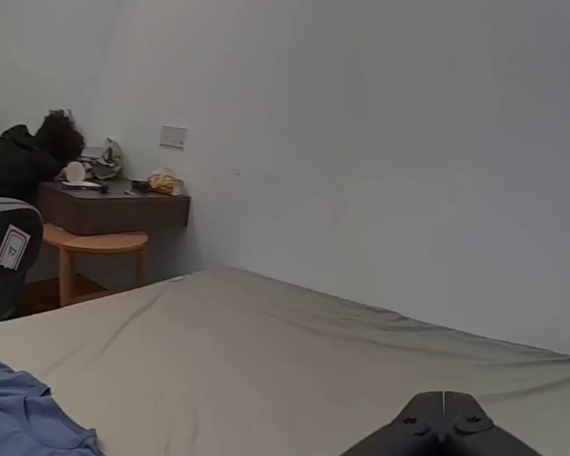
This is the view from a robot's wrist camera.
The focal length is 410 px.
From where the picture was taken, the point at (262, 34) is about 167.0 centimetres away.
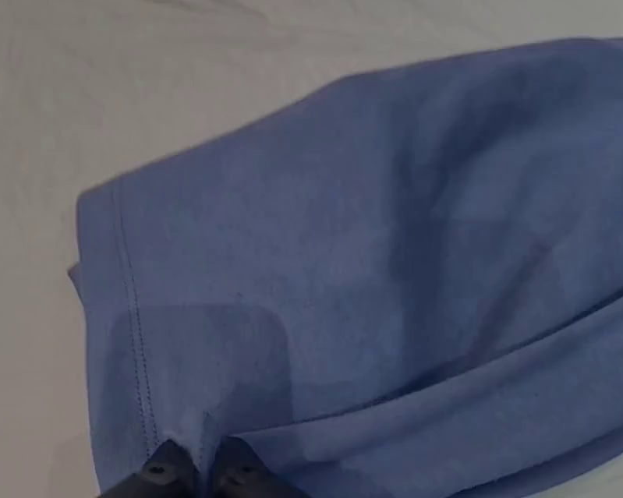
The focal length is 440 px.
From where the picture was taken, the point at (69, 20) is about 22.0 centimetres away.
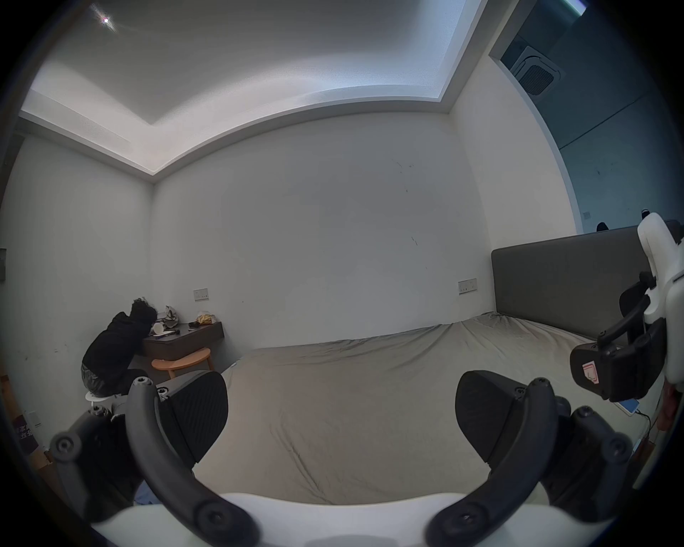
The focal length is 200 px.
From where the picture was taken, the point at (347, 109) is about 135.9 centimetres away.
